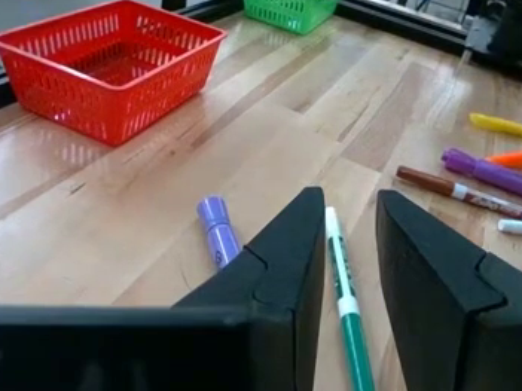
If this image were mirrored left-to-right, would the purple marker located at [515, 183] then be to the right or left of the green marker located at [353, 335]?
left
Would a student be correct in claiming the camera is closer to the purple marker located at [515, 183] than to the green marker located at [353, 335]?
no
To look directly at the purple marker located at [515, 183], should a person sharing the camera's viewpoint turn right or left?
right
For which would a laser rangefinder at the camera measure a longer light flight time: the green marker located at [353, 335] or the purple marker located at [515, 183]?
the purple marker
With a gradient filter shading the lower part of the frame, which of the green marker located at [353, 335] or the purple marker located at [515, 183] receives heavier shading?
the green marker
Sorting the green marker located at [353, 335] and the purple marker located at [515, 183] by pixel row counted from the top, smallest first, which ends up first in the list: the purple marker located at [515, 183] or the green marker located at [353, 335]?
the purple marker
